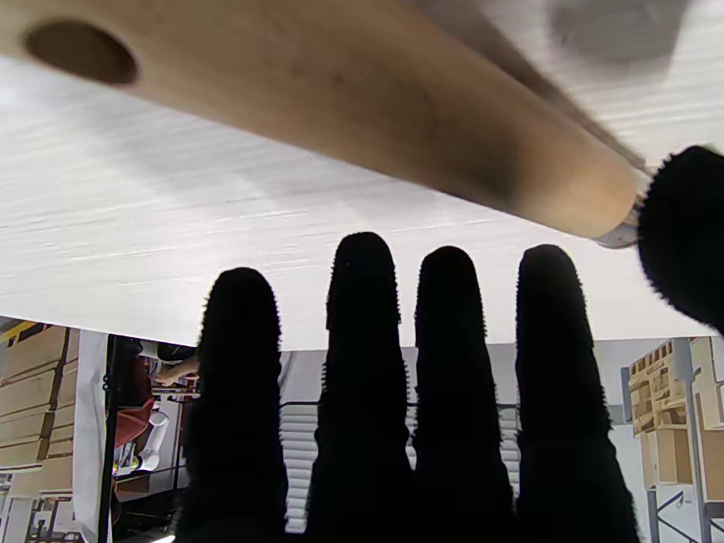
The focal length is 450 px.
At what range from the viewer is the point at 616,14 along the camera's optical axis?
85mm

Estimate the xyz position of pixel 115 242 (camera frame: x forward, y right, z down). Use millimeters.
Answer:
(207, -111, -13)

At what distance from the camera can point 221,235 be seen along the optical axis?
0.197m

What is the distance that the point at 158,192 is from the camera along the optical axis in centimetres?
15.7

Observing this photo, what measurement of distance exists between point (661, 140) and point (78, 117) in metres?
0.155

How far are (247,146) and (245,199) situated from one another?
1.45 inches

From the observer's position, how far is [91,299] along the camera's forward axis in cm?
31.9

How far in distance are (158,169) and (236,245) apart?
0.070m

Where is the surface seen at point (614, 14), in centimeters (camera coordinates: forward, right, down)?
(8.5, 4.8, -4.9)

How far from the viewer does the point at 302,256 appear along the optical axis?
0.738ft

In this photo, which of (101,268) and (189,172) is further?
(101,268)

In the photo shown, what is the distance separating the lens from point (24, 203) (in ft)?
0.540

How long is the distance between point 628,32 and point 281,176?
0.099 meters

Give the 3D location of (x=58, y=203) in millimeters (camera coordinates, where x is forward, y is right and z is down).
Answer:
(166, -110, -24)

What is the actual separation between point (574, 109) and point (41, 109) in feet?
0.432

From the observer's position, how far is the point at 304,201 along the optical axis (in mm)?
165

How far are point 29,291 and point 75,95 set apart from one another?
0.819 feet

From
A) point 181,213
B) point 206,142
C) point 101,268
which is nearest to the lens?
point 206,142

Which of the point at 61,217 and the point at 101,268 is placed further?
the point at 101,268

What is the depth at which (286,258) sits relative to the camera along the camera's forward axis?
0.747 ft

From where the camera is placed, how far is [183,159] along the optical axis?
0.136m

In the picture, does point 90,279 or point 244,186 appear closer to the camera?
point 244,186

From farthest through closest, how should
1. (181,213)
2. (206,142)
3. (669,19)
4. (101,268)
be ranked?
1. (101,268)
2. (181,213)
3. (206,142)
4. (669,19)
